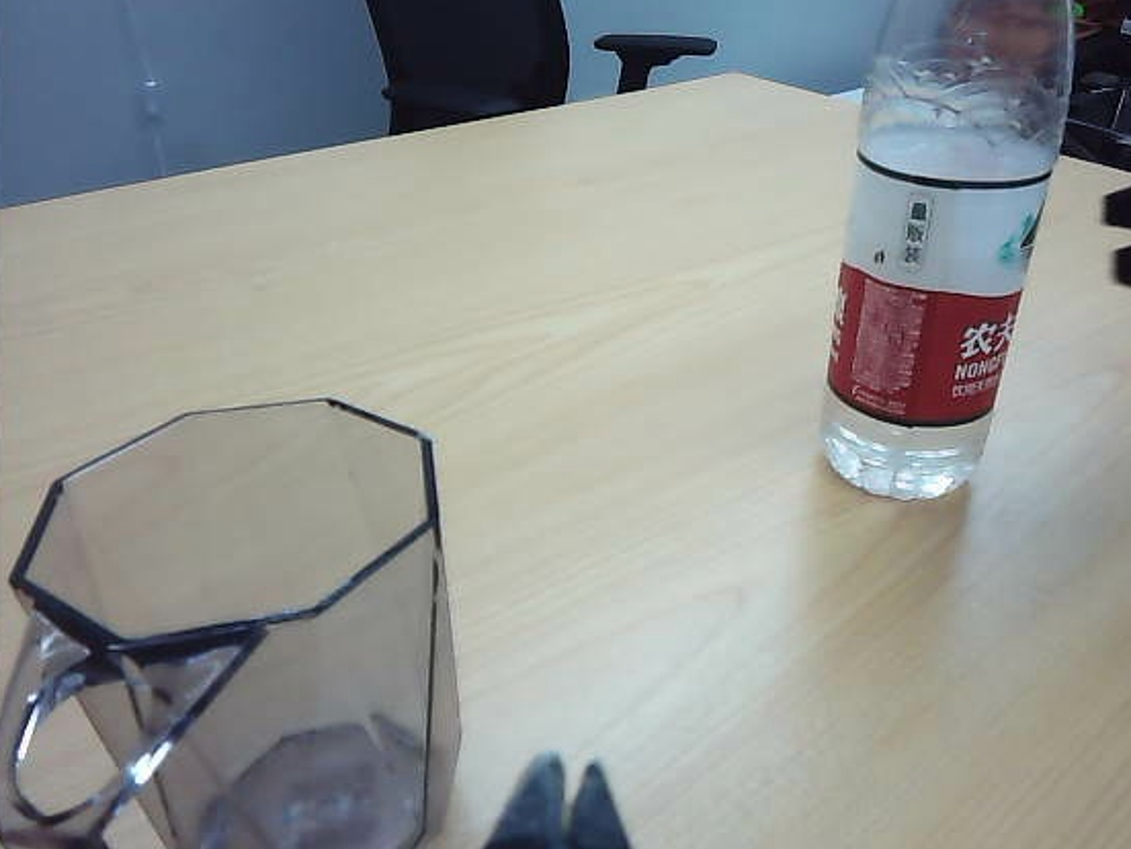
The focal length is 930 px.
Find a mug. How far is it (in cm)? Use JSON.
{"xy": [234, 651], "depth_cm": 15.8}
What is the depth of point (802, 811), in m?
0.250
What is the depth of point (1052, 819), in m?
0.249
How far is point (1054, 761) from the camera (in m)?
0.265
